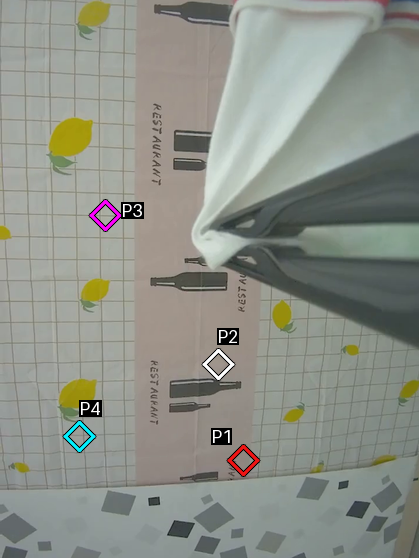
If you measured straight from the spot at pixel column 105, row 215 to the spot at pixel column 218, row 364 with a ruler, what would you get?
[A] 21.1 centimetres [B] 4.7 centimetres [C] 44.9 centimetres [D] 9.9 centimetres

[C] 44.9 centimetres

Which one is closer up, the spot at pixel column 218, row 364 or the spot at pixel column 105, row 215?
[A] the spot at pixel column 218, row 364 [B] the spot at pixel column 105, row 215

[B] the spot at pixel column 105, row 215

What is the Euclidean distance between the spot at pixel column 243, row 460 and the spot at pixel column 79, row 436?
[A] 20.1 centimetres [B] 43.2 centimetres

[B] 43.2 centimetres

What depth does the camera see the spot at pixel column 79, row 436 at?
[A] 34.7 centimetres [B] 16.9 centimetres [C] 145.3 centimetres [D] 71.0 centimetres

[D] 71.0 centimetres

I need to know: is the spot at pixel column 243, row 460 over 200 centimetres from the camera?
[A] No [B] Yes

[A] No

